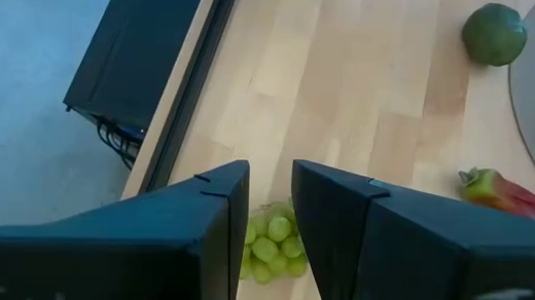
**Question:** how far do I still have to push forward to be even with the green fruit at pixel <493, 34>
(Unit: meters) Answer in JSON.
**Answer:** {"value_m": 0.278}

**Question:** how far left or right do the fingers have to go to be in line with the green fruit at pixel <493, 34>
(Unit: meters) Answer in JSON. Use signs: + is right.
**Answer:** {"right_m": 0.267}

